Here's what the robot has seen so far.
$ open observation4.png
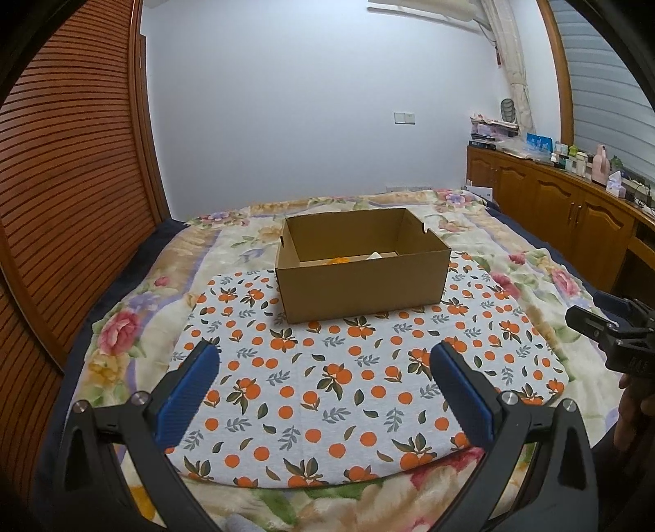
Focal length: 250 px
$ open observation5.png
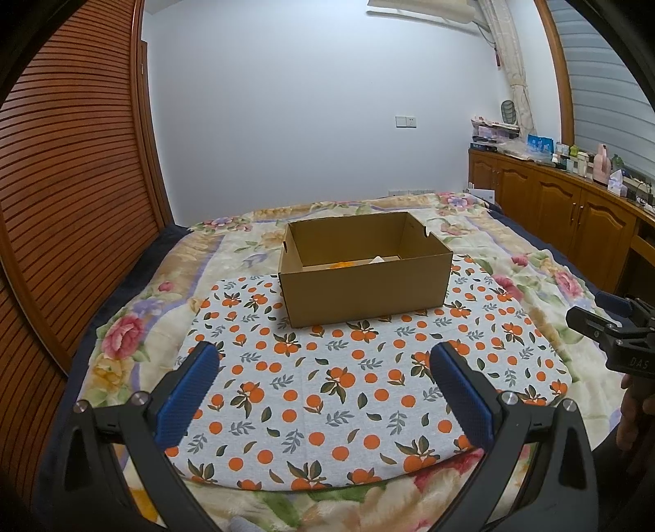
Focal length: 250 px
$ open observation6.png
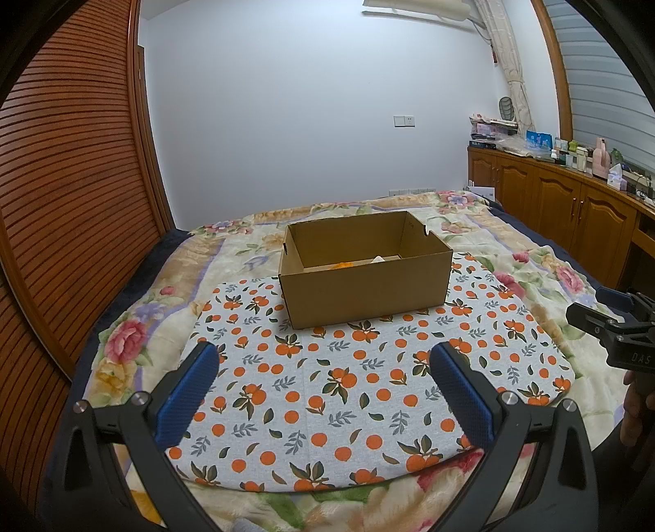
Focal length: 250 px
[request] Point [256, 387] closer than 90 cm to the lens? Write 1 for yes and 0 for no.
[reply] 1
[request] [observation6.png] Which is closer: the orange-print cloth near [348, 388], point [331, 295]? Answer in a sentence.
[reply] Checking the orange-print cloth near [348, 388] against point [331, 295], the one with less depth is the orange-print cloth near [348, 388].
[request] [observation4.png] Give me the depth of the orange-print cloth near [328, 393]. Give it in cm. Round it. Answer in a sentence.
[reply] The distance between the lens and the orange-print cloth near [328, 393] is 33 cm.
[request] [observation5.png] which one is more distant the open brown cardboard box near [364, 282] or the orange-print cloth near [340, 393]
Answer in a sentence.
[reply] Comparing the orange-print cloth near [340, 393] and the open brown cardboard box near [364, 282], the more distant object is the open brown cardboard box.
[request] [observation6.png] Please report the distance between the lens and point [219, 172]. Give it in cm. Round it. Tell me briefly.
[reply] From the lens, point [219, 172] is about 172 cm away.
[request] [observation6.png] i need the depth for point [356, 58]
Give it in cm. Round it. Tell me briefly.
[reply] Point [356, 58] has a depth from the camera of 136 cm.
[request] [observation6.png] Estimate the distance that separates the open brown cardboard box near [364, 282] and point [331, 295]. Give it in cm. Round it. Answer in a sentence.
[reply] The real-world distance between the open brown cardboard box near [364, 282] and point [331, 295] is approximately 6 cm.
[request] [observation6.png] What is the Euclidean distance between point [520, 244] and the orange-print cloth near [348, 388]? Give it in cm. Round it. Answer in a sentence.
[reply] A straight line from point [520, 244] to the orange-print cloth near [348, 388] would be 78 cm long.
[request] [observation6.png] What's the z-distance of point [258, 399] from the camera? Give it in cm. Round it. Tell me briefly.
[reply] The range from the camera to point [258, 399] is 34 cm.
